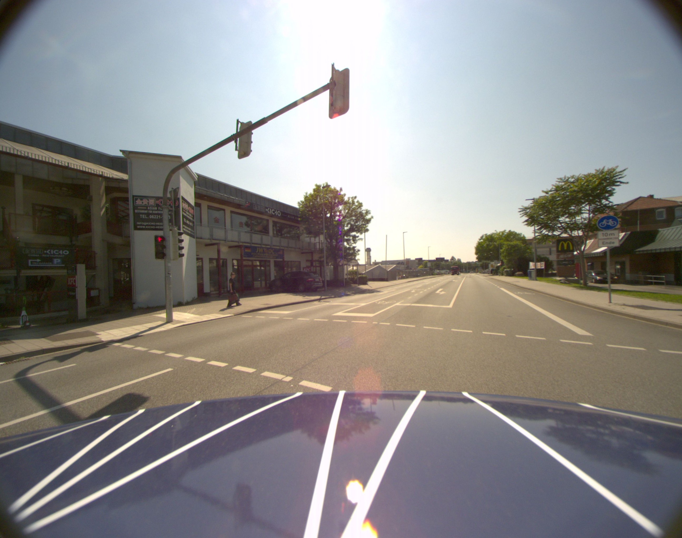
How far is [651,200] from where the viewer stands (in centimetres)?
4766

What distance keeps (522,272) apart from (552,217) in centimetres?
2674

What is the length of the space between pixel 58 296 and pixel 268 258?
39.7 ft

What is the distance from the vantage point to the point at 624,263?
25.8 meters

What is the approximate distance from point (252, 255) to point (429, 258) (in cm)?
6599

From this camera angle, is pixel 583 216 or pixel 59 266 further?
pixel 583 216

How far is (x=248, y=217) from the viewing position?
22.7 metres

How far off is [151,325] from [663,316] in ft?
53.7

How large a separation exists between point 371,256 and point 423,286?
41.2m

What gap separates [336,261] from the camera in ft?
87.2

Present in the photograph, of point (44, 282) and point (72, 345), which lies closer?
point (72, 345)

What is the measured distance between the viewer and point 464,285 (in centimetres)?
2263

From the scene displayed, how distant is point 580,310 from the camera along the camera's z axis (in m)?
8.97

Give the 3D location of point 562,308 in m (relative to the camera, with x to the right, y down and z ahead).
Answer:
(8.78, 1.47, 9.55)

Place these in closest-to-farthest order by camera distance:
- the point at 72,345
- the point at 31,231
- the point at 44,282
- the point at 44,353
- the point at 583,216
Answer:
the point at 44,353, the point at 72,345, the point at 44,282, the point at 31,231, the point at 583,216

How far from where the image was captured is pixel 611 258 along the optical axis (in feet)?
91.4

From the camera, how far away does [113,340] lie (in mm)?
6856

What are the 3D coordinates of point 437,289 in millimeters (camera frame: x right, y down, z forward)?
(7454, 1383, 18770)

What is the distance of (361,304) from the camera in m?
12.0

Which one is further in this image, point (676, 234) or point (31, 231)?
point (676, 234)

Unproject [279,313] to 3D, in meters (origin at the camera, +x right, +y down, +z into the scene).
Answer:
(-2.86, 1.88, 10.81)

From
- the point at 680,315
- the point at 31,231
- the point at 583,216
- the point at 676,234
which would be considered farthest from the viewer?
the point at 676,234

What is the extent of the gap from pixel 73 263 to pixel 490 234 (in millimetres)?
71998
